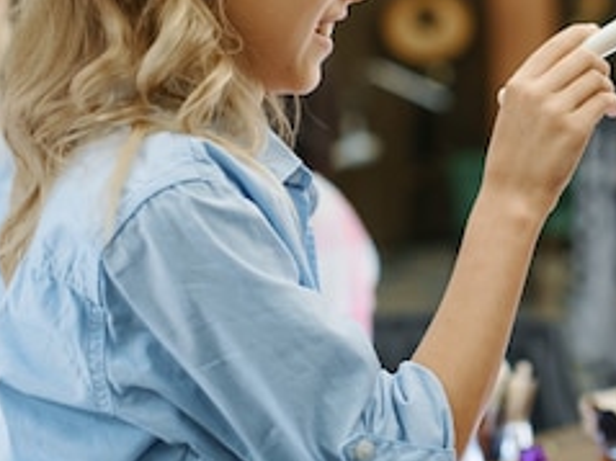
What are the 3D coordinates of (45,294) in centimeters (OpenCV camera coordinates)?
(-16, 4, 86)

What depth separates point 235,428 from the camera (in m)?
0.81

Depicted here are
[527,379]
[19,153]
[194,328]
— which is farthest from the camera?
[527,379]

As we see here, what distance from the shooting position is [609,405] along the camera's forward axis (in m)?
1.59

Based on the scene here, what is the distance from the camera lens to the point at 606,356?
4.15 meters

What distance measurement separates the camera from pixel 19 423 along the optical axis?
910 mm

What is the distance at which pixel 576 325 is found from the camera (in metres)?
4.26

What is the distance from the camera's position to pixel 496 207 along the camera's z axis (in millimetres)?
907

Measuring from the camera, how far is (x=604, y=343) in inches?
168

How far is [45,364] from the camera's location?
0.87m

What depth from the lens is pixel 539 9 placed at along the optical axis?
3357 millimetres

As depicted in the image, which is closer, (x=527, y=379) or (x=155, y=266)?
(x=155, y=266)

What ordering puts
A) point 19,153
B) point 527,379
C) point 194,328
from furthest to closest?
1. point 527,379
2. point 19,153
3. point 194,328

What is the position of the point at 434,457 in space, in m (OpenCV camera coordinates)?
(0.08, 0.14, 0.82)

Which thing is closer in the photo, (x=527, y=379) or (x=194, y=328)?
(x=194, y=328)

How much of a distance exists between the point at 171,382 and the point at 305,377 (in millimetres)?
79

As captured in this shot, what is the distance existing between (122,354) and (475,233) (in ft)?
0.80

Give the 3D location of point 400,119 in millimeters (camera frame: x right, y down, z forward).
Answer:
(369, -440, 5434)

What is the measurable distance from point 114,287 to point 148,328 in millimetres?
31

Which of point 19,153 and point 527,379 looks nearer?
point 19,153

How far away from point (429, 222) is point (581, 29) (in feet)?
12.7

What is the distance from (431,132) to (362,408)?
455cm

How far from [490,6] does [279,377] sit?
2877 millimetres
